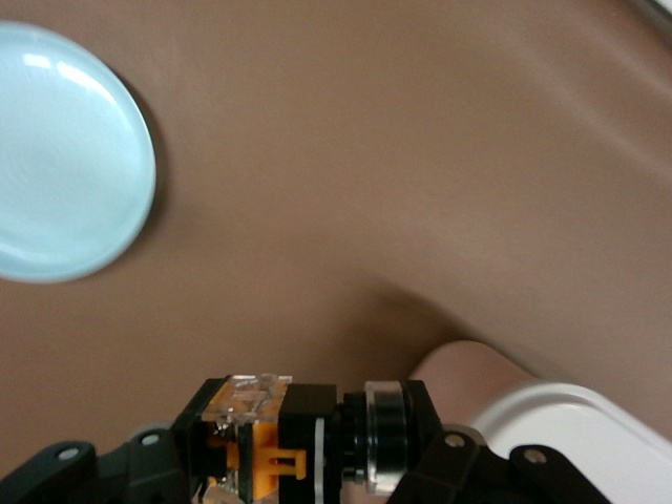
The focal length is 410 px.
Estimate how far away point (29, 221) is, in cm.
32.2
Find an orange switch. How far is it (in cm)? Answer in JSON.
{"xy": [289, 444], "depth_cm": 11.8}
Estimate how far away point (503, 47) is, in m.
0.349
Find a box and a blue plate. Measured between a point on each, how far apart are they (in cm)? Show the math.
Box: pixel (588, 440), depth ≈ 25.1 cm
Blue plate: pixel (63, 168), depth ≈ 31.7 cm
Offset in the image plane ≈ 41.5 cm
Depth offset = 31.7 - 25.1 = 6.6 cm
Straight-line distance = √(offset in the image plane² + depth offset²) = √(41.5² + 6.6²) = 42.0 cm
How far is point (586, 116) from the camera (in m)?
0.369
